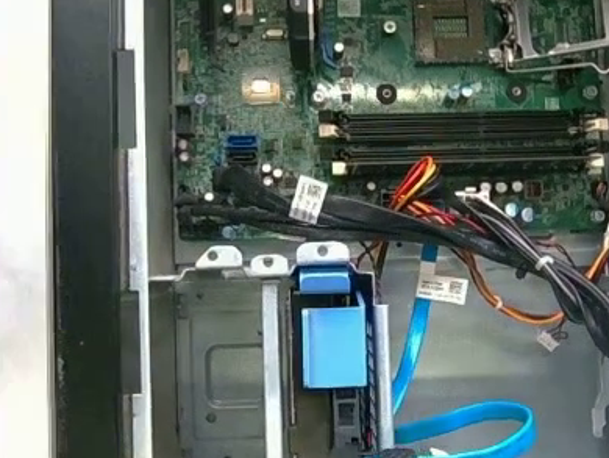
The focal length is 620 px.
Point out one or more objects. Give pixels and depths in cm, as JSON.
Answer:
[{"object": "CPU socket", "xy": [555, 14], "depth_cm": 35.5}]

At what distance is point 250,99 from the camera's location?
35.2 centimetres

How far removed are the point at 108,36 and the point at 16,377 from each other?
24.6 centimetres

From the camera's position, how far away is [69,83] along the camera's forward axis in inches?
7.58

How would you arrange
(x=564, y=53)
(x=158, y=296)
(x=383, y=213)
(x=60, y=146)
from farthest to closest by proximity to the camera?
(x=564, y=53) → (x=158, y=296) → (x=383, y=213) → (x=60, y=146)

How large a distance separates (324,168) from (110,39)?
172 millimetres

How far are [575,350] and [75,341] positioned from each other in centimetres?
28.8

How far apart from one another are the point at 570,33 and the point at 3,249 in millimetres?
352

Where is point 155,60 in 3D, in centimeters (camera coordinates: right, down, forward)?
(-7.6, -8.6, 32.1)

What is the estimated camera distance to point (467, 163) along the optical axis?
0.325m

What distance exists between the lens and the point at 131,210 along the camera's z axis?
7.73 inches

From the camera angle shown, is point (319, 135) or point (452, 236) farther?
point (319, 135)

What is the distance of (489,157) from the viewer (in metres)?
0.341

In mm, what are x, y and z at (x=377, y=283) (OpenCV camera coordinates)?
(26, 20, 223)

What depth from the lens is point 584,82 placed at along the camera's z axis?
0.352 meters

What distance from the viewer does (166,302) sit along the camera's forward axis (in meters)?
0.332

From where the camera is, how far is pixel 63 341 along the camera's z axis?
187 millimetres

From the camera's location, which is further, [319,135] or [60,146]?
[319,135]
